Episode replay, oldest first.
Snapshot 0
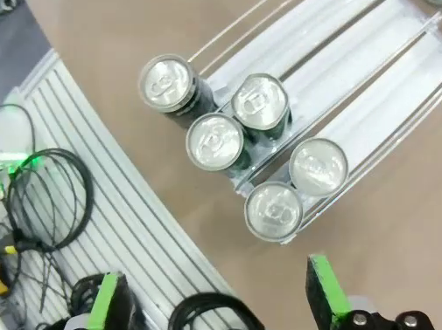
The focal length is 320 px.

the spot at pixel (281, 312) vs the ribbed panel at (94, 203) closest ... spot at pixel (281, 312)
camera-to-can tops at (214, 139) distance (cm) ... 28
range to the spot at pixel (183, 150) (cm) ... 43
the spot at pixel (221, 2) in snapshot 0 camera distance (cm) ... 44
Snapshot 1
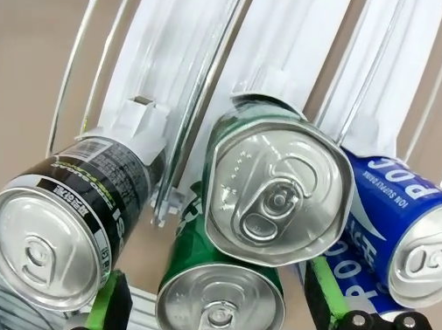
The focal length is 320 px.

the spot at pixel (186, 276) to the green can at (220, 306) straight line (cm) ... 2
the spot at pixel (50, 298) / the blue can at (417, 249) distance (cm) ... 15
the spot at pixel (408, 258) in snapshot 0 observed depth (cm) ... 36
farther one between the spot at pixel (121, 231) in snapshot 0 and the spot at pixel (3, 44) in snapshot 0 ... spot at pixel (3, 44) in snapshot 0
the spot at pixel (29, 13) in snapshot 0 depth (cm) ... 165
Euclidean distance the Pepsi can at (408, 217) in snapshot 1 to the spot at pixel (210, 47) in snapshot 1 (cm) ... 17
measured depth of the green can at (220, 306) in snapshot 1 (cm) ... 11
